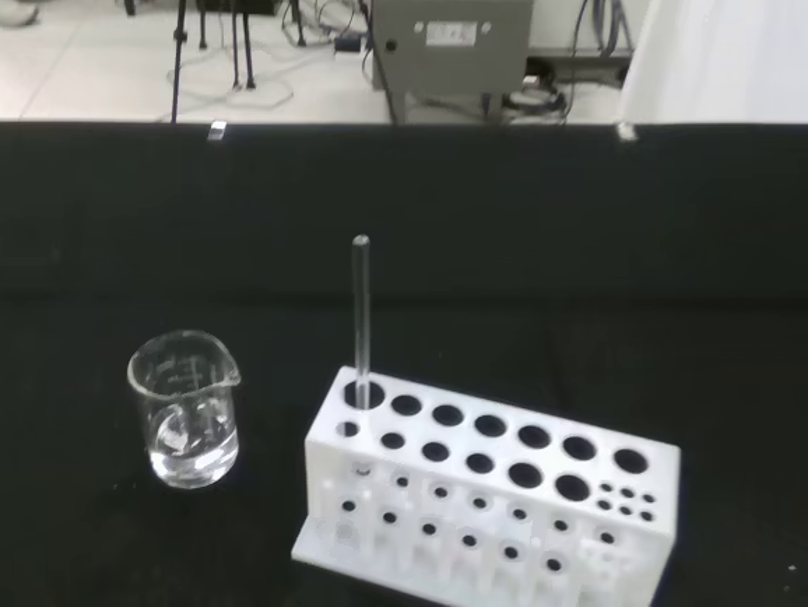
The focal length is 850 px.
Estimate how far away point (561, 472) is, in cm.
52.6
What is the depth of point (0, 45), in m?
3.018
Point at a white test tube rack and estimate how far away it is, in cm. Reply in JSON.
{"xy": [501, 487], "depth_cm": 51.4}
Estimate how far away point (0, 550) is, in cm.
58.2
